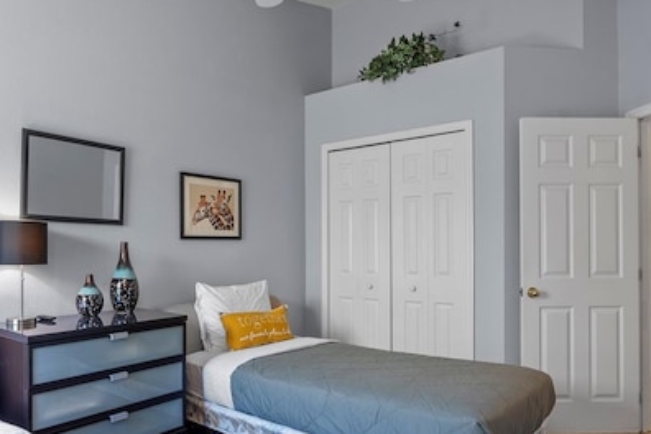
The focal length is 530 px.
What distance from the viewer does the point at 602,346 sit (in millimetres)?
3533

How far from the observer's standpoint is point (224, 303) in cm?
357

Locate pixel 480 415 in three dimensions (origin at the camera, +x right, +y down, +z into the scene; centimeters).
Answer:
(63, 80, 210)

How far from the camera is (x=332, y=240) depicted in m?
4.54

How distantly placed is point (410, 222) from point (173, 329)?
78.9 inches

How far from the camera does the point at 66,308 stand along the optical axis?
319cm

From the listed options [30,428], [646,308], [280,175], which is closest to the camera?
[30,428]

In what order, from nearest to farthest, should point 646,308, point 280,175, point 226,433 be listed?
point 226,433, point 646,308, point 280,175

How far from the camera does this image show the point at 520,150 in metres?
3.63

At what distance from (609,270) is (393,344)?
1.62m

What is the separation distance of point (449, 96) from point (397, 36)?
1.01 m

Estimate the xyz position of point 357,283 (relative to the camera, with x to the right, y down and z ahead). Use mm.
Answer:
(265, 563, 4377)

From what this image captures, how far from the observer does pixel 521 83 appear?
12.1 ft

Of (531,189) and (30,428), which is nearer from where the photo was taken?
(30,428)

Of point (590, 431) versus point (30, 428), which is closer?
point (30, 428)

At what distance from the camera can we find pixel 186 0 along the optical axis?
155 inches

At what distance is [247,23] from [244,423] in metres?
3.08

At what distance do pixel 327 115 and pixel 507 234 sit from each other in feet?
6.11

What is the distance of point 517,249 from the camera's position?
3665mm

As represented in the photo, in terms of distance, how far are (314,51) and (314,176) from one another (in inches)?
46.6

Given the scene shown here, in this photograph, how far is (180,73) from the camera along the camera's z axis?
387 centimetres

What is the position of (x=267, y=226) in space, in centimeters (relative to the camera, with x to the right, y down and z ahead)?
(-49, 8, 441)

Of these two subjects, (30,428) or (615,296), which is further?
(615,296)
